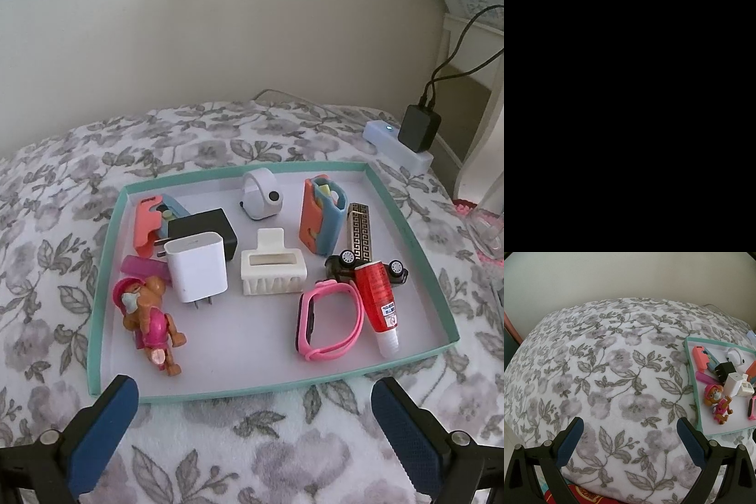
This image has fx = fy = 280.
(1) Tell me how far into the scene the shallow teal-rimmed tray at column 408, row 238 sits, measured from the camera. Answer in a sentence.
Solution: It's about 0.256 m away.
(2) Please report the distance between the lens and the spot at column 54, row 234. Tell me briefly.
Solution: Estimated at 0.307 m.
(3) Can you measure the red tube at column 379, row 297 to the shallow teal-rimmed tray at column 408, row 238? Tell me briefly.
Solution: Best guess: 0.102 m.
